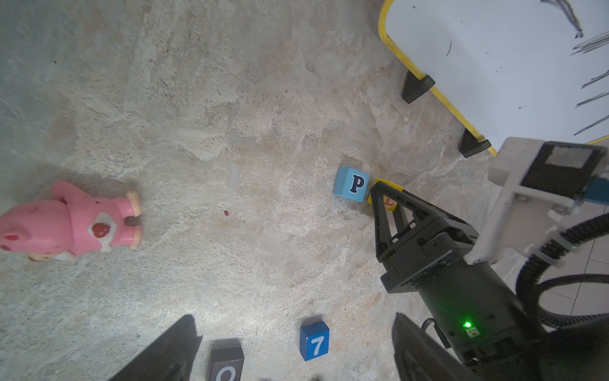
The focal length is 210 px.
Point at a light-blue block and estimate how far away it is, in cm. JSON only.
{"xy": [350, 184], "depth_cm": 21.3}
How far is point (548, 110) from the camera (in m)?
0.265
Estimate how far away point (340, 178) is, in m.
0.218
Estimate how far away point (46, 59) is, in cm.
12.9
